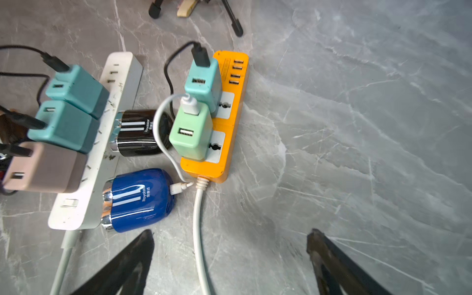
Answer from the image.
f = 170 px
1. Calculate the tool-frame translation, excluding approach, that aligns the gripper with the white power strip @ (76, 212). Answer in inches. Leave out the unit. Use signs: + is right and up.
-6.5, -2.0
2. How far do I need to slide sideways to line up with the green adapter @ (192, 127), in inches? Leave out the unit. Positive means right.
-1.3
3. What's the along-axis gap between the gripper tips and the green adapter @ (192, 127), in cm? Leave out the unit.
6.6
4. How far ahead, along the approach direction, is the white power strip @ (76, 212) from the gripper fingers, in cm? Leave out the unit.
6.2
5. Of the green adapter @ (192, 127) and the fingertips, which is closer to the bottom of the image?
the fingertips
